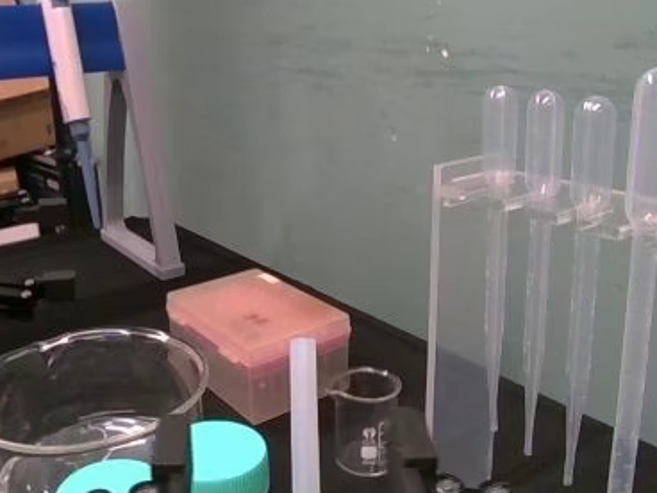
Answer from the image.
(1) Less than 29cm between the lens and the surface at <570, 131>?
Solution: no
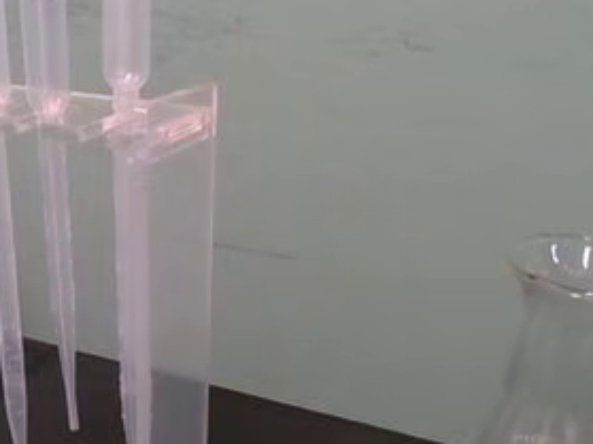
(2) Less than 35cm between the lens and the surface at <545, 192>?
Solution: no
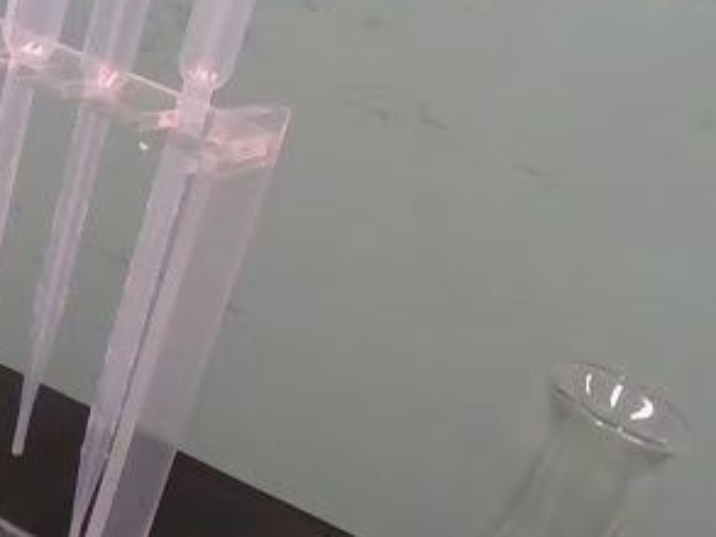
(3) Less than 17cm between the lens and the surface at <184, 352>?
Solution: no
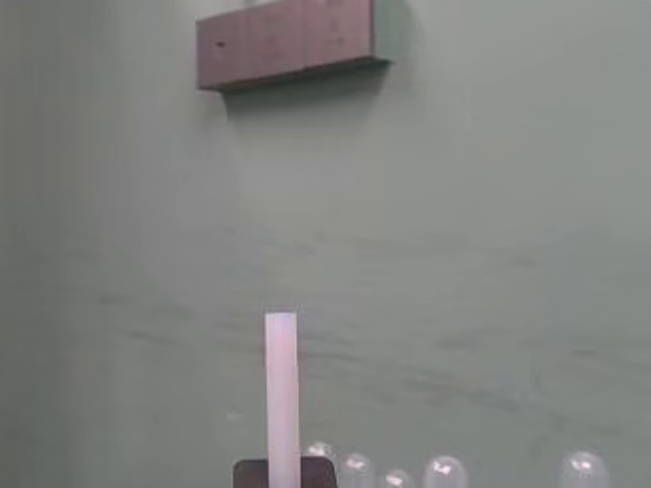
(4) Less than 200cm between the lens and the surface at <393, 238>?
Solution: yes
